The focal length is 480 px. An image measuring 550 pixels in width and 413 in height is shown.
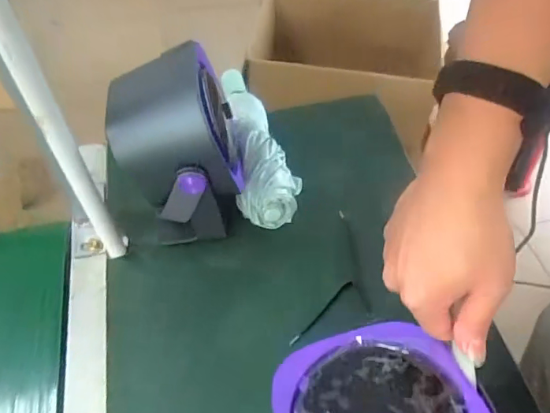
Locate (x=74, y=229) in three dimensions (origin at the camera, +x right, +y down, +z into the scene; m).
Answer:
(-0.240, 0.028, 0.574)

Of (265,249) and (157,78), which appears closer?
(157,78)

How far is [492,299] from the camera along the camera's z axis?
31.4 centimetres

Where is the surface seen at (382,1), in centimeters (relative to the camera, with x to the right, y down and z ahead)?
(39.3, -75.0, 175.5)

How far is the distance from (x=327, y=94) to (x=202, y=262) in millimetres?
927

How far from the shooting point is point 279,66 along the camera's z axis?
1.316m

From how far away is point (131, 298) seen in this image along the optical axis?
508mm

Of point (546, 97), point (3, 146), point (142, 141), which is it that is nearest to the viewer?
point (546, 97)

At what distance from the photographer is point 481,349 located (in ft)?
1.104

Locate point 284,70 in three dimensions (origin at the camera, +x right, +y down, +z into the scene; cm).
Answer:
(2.5, -37.5, 132.6)

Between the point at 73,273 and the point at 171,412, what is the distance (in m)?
0.199

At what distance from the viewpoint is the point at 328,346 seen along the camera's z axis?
39.2 centimetres

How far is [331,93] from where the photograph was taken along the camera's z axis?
1.332 m

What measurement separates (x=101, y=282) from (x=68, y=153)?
0.582 ft

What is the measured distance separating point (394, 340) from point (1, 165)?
928 millimetres

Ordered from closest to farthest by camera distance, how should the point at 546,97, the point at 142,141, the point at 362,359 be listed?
the point at 546,97 < the point at 362,359 < the point at 142,141

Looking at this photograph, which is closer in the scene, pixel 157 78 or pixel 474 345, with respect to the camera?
pixel 474 345

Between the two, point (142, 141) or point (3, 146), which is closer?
point (142, 141)

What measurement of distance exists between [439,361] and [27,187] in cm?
95.4

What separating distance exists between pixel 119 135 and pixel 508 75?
0.339 meters

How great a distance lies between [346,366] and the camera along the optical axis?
0.367 m

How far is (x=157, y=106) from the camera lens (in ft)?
1.506

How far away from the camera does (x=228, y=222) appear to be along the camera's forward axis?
1.875 feet
